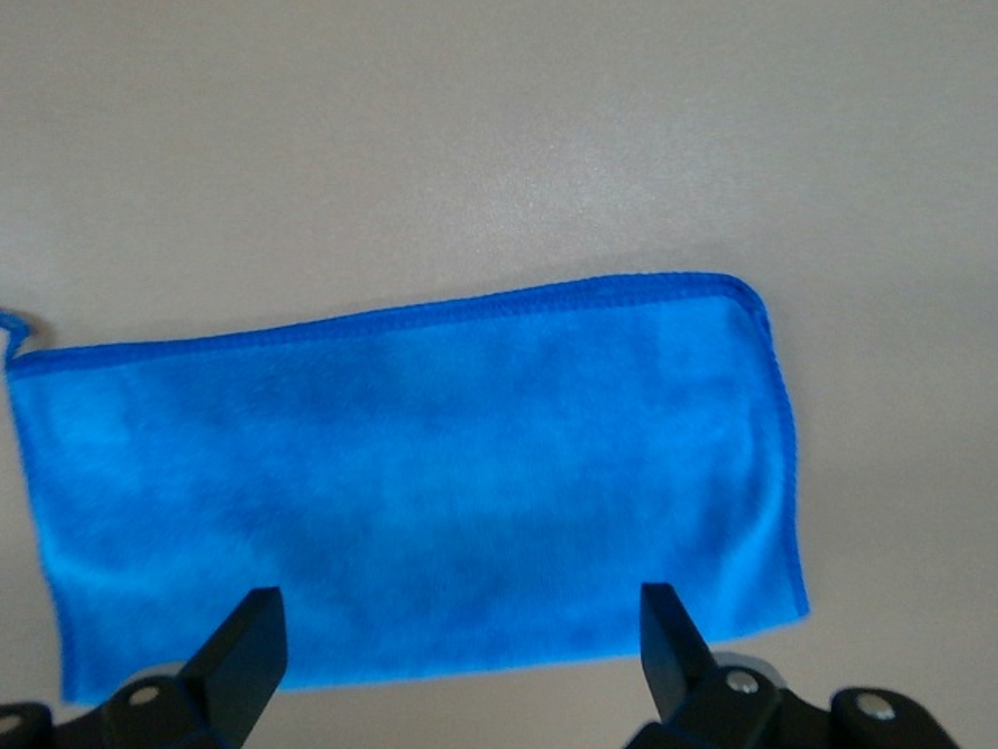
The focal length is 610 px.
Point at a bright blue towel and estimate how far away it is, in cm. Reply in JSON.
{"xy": [459, 479], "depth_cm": 23.8}
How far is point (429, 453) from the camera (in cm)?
23.6
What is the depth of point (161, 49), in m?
0.218
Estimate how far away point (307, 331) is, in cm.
23.0
